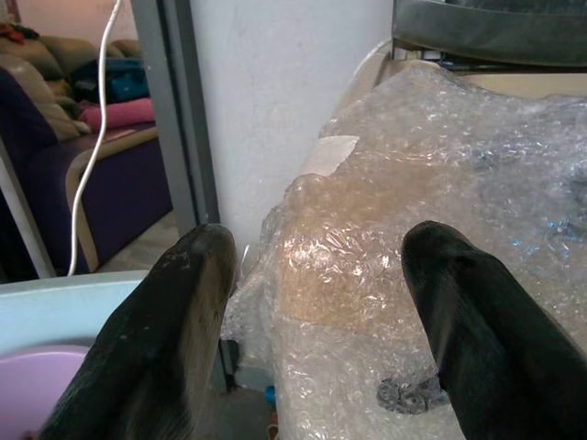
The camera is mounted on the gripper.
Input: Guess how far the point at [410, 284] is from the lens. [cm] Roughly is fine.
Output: 10 centimetres.
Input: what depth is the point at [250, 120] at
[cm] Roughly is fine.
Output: 66 centimetres.
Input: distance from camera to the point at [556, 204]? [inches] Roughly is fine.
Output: 5 inches.
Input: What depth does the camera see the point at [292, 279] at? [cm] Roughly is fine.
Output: 14 centimetres.
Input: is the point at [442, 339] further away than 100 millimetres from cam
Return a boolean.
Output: False
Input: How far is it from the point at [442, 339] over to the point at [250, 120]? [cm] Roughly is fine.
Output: 63 centimetres.
